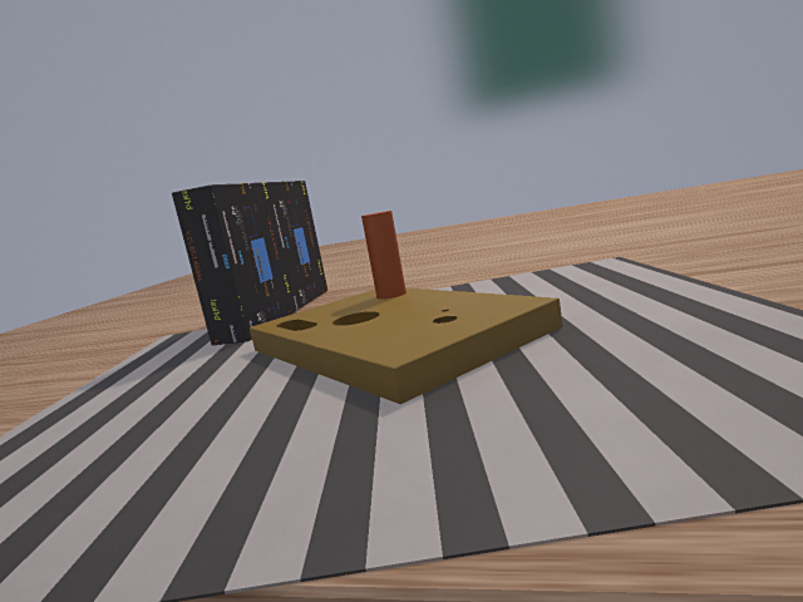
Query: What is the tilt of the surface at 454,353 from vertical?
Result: 0 deg.
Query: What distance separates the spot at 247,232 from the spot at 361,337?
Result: 203 mm.
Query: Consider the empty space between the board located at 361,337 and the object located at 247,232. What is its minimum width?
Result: 35 mm.
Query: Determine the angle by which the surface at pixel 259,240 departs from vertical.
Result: 0 deg.
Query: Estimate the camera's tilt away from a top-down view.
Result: 78 deg.
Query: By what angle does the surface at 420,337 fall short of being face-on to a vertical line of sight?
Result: 0 deg.
